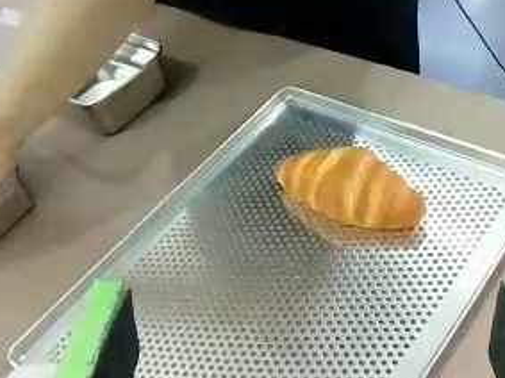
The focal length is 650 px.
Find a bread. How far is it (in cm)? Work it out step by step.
Position in the image: (343, 182)
Edge pixels: (334, 220), (369, 151)
Apparent span = √((369 − 334)² + (220 − 151)²) = 77 px
Real span ≈ 6.6 cm
Depth = focal length × real span ÷ apparent span = 650 × 6.6 ÷ 77 = 55.7 cm
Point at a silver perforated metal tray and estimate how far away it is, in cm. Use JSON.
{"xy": [297, 328], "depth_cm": 48.6}
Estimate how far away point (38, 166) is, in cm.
70.3
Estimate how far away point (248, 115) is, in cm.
70.1
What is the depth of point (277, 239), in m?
0.560
